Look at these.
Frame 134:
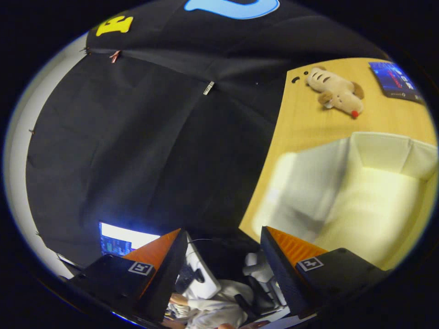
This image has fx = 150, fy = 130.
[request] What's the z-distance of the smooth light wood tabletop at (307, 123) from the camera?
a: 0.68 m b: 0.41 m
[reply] b: 0.41 m
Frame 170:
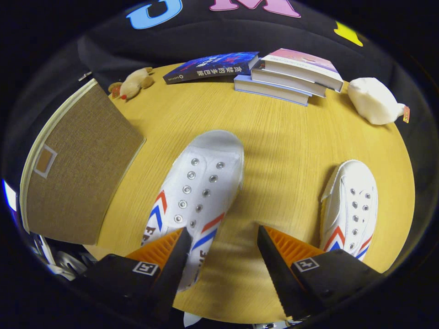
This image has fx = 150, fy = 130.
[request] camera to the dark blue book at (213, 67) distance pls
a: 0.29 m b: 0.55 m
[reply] a: 0.29 m
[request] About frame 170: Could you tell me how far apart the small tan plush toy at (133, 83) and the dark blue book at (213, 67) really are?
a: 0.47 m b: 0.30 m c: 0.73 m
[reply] b: 0.30 m
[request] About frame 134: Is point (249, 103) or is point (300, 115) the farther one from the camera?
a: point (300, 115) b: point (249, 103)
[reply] b: point (249, 103)
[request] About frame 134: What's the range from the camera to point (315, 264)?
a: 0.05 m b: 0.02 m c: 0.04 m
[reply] a: 0.05 m
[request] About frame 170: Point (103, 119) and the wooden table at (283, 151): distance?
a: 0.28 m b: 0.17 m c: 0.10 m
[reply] a: 0.28 m
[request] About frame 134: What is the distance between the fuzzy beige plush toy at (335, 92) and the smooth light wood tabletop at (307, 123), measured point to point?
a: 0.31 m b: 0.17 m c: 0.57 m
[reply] b: 0.17 m
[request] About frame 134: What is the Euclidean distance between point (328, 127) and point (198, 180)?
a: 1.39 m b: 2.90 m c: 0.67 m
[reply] c: 0.67 m
